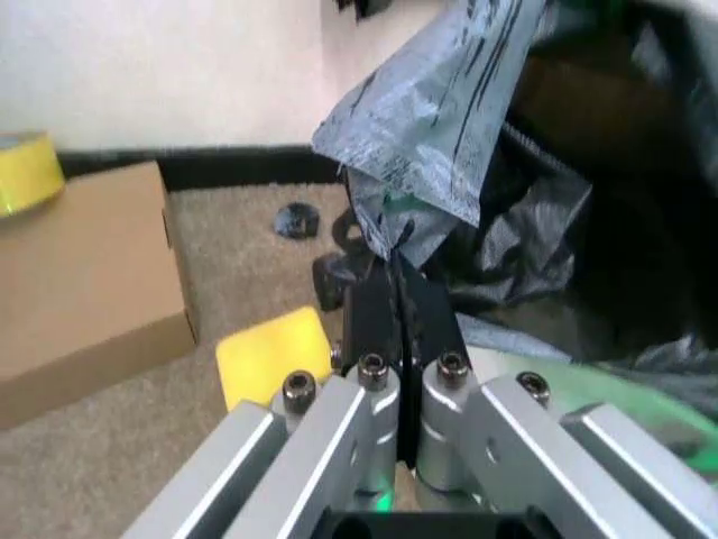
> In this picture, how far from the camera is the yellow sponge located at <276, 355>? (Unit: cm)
Its depth is about 38cm.
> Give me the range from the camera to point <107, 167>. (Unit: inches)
Approximately 18in.
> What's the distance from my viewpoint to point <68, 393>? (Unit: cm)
That's 34cm.
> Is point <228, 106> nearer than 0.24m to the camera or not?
No.
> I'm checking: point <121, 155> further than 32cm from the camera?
Yes.
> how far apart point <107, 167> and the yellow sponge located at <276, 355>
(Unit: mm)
About 304mm, straight-line.
